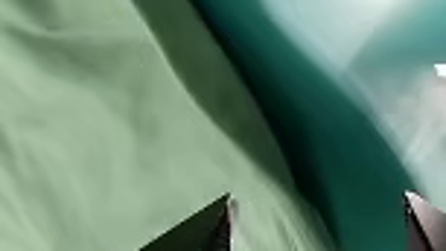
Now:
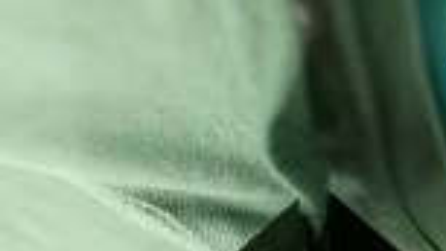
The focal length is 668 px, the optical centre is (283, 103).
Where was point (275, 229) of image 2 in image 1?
on the gripper
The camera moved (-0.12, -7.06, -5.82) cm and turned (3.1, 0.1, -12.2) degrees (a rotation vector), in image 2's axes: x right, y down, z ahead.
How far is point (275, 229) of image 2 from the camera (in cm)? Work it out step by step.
Match in image 1: it moves with the camera, so can't triangulate
Depth by eye: about 16.7 cm
